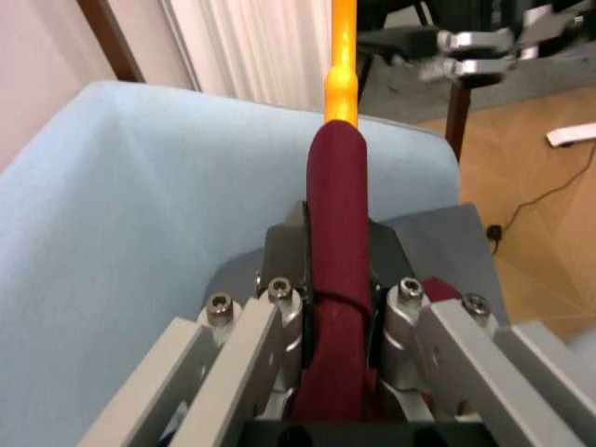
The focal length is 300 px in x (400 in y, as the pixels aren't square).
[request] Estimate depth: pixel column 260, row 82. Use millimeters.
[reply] approximately 1077 millimetres
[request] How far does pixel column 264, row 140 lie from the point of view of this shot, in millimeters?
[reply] approximately 617 millimetres
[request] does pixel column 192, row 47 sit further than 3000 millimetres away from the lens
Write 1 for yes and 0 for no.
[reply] 0
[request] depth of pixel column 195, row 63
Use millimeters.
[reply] approximately 1075 millimetres
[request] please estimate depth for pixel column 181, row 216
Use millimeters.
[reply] approximately 689 millimetres
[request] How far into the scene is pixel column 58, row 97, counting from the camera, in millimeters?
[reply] approximately 627 millimetres
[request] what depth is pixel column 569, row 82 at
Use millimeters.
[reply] approximately 1343 millimetres
